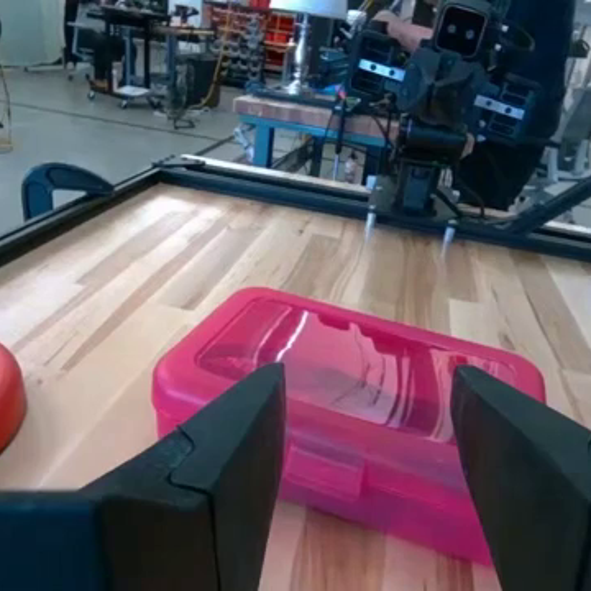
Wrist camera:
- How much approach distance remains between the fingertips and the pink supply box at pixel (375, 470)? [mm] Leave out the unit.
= 113
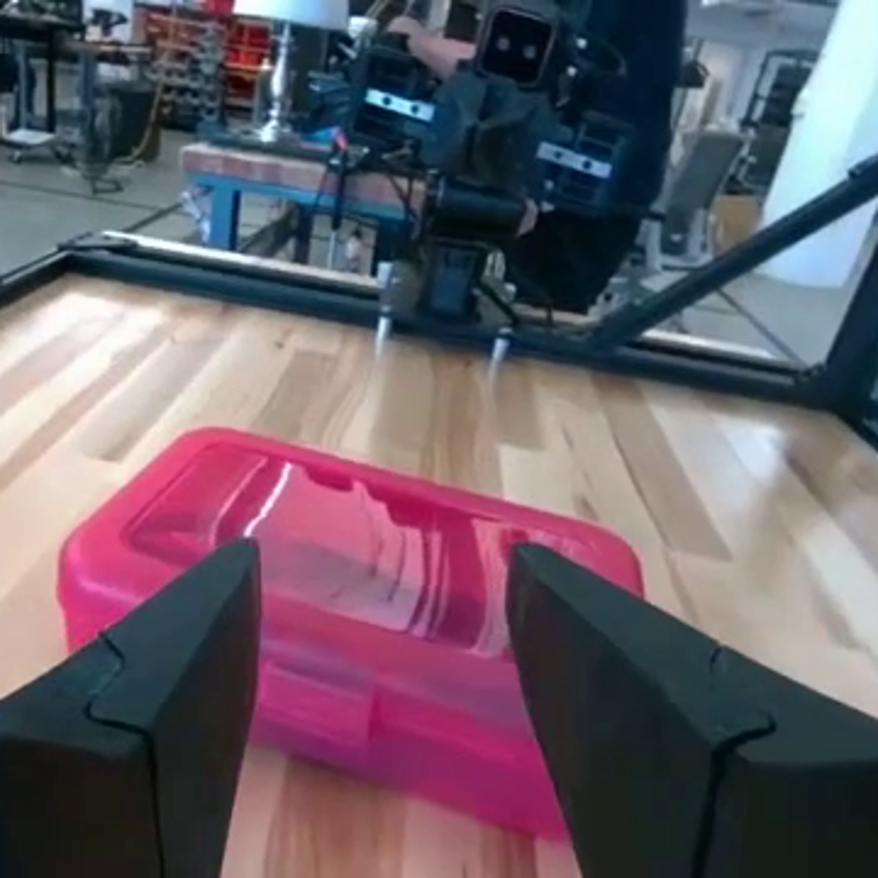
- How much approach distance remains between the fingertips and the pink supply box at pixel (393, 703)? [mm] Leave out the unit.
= 112
